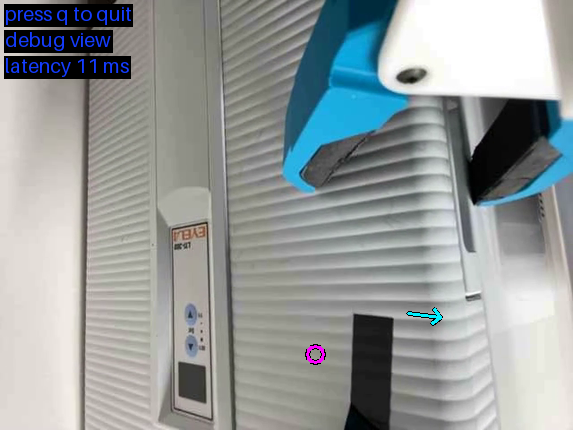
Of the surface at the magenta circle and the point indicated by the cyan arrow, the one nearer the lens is the point indicated by the cyan arrow.
